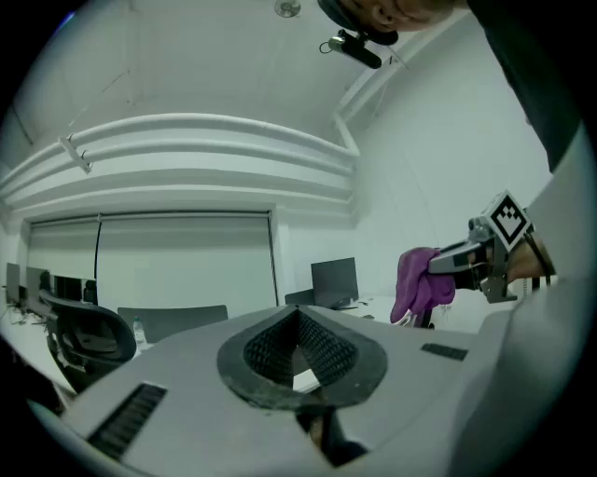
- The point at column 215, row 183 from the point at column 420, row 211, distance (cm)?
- about 187.3 centimetres
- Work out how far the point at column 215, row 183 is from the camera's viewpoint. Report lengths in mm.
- about 1065 millimetres
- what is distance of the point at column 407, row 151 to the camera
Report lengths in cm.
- about 110.1 centimetres
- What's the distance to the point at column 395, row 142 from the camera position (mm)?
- about 1195 millimetres
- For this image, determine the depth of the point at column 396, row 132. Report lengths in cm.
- about 115.0 centimetres
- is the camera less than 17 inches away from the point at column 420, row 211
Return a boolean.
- false
